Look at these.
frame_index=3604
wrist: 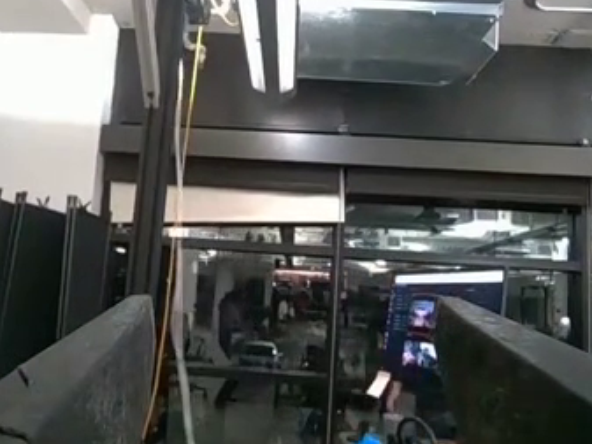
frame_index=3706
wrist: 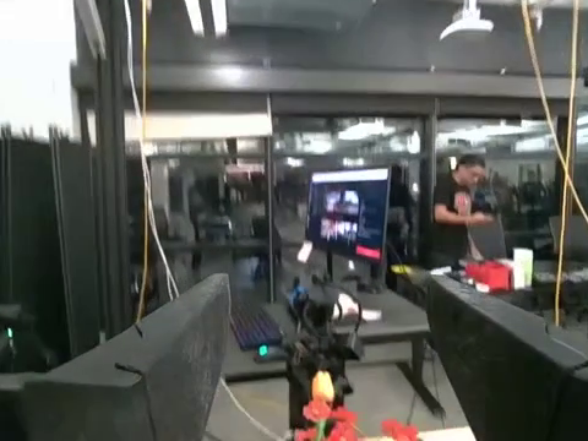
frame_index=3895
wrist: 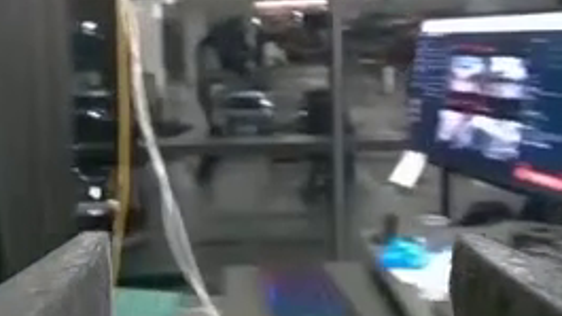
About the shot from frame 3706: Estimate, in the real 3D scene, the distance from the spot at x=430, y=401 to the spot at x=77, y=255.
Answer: 2.48 m
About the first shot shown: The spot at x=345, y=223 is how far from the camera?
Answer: 3.72 m
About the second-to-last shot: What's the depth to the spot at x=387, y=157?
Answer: 3.81 m
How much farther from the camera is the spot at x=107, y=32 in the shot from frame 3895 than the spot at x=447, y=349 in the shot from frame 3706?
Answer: 3.15 m
